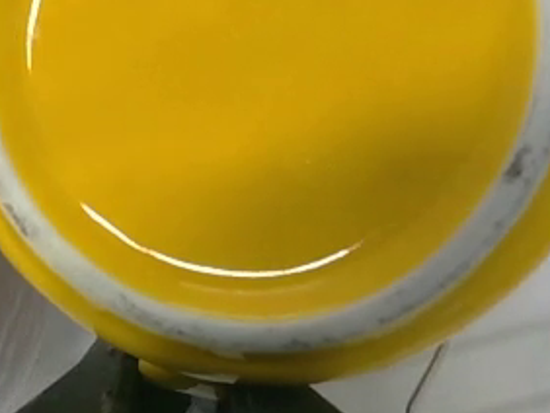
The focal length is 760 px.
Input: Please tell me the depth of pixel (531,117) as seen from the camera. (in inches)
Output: 3.7 in
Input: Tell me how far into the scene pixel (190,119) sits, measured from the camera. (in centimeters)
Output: 10.1 cm
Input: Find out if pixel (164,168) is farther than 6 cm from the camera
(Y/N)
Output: Y
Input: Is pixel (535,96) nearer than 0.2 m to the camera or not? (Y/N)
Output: Y
